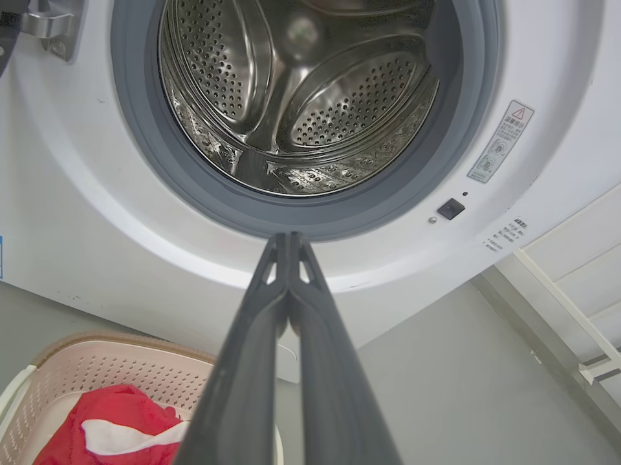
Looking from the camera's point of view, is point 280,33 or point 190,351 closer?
point 190,351

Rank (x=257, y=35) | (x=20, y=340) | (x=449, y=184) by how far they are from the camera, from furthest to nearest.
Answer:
(x=257, y=35)
(x=20, y=340)
(x=449, y=184)

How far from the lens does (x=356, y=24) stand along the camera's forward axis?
565mm

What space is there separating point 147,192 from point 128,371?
0.258 m

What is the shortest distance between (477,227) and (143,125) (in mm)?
373

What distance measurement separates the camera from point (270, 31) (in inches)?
22.31

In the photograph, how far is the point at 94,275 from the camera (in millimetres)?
419

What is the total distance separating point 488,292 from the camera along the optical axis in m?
1.549

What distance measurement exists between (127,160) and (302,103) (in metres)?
0.427

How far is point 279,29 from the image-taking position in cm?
56.5

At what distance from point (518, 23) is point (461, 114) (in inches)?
3.08

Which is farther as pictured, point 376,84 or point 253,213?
point 376,84

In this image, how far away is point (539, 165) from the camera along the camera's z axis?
31.2 centimetres

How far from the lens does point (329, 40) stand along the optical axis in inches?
22.98

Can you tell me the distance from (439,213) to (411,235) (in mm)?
42

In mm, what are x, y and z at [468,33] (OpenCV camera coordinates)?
(125, -158, 249)

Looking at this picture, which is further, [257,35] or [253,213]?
[257,35]

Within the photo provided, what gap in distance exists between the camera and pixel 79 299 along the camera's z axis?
457mm

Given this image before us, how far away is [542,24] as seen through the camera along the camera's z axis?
24.5 cm

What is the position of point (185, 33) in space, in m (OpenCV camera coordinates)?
(-0.237, -0.379, 0.572)

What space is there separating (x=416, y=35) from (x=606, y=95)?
406 mm

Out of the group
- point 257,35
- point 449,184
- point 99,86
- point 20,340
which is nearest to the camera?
point 99,86

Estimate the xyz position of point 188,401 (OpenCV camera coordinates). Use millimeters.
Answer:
(-187, 259, 478)
